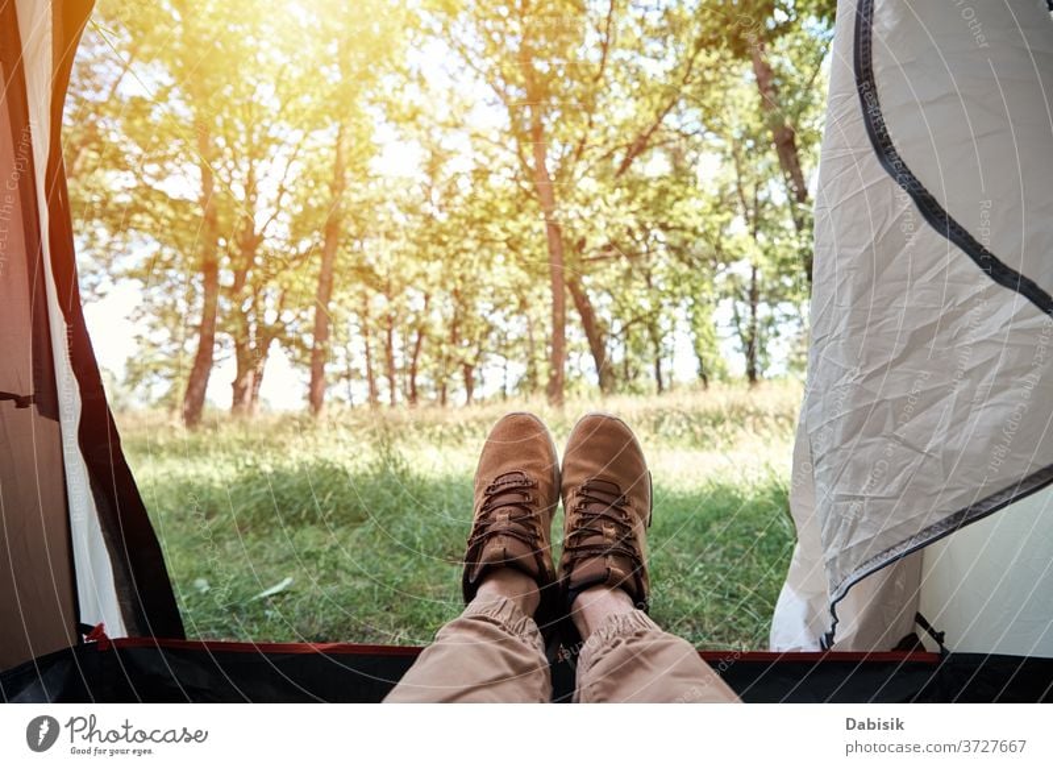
In the real world, how wide is the brown leather hiking boot located at <604, 510>? (in m) Reply in plain English.
Close to 0.12 m.

Depth estimate for the brown leather hiking boot located at <604, 510>, please. (in m) Reply in plain English.
Somewhere near 1.24 m.

